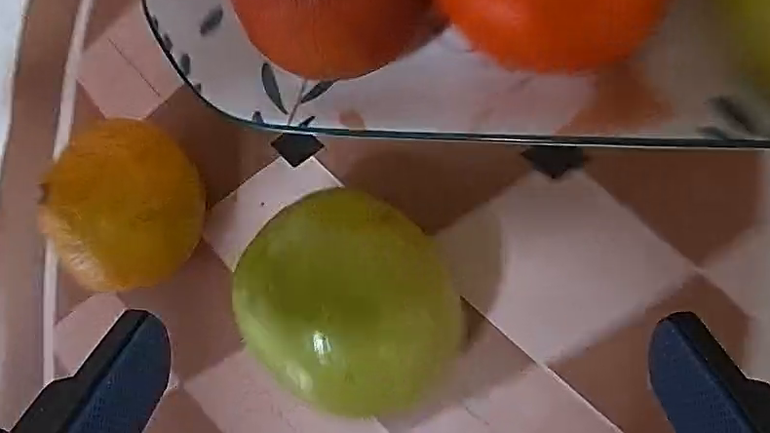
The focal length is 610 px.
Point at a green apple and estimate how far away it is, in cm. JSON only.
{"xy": [343, 292], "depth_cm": 13.4}
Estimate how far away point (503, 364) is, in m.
0.166
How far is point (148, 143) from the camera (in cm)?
17.6
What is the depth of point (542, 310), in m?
0.165
